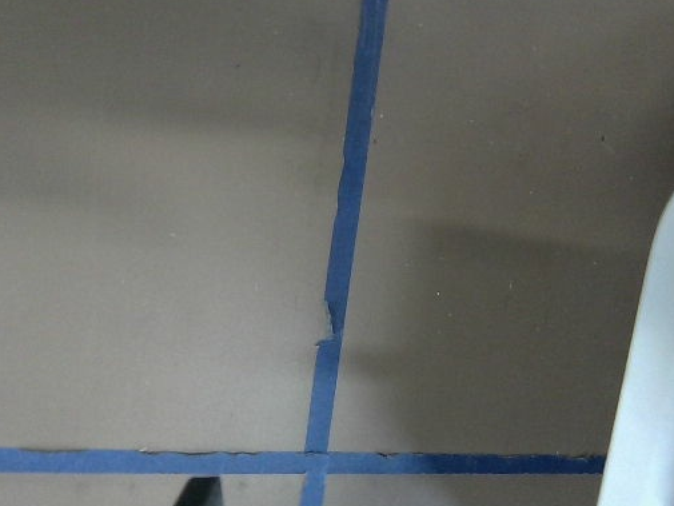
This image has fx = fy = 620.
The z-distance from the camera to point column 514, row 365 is 27.3 cm.
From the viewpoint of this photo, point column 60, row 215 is 22.3 cm away.
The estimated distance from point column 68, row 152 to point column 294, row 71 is 8.5 cm.
